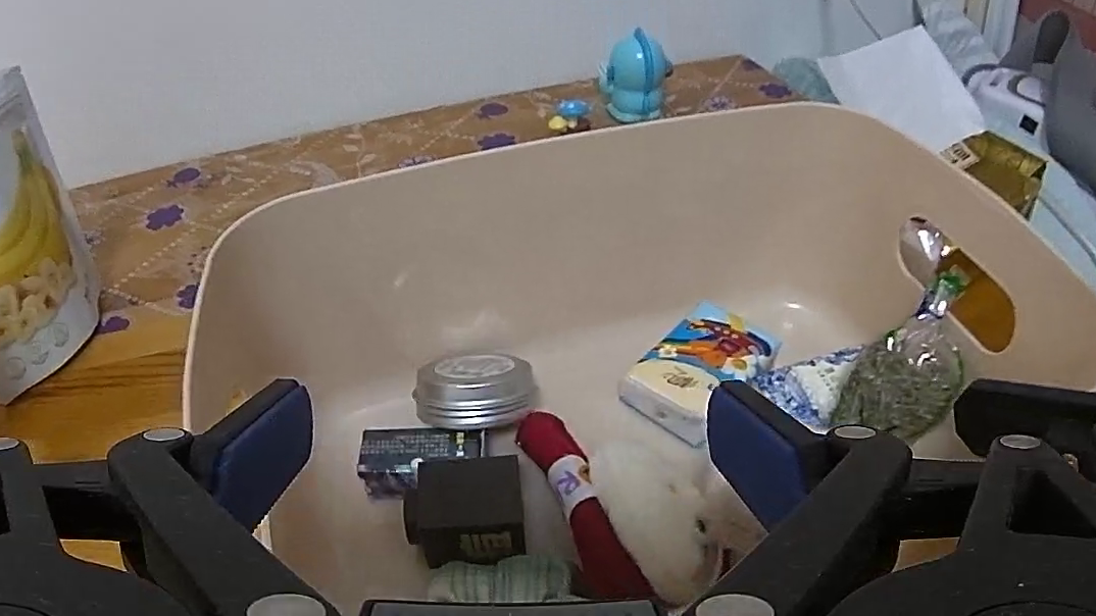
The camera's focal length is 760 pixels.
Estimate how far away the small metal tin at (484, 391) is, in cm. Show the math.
Physical size ≈ 5.0 cm
Opposite edges: (414, 391), (534, 391)
Apparent size = 534 - 414 = 120 px
Distance from the camera = focal length × physical size / apparent size = 760 × 5.0 / 120 = 31.7 cm
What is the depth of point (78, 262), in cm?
39.5
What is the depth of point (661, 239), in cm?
34.6
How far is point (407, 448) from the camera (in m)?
0.293
